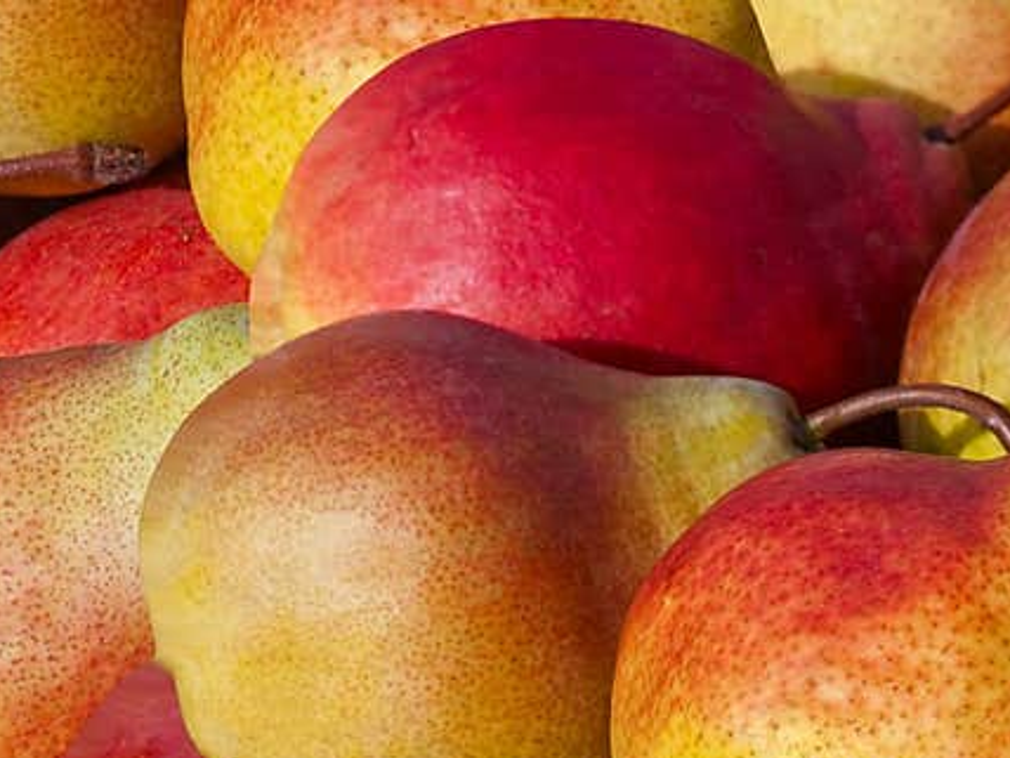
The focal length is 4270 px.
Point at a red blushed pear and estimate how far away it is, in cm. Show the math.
Location: (430, 556)
Endpoints: (175, 678), (968, 395)
Apparent size = √((968 - 175)² + (678 - 395)²) = 842 px
Physical size ≈ 10.6 cm
Depth = focal length · physical size / apparent size = 4270 · 10.6 / 842 = 53.8 cm
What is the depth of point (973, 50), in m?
0.631
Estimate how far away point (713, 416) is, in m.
0.552
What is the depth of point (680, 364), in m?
0.577
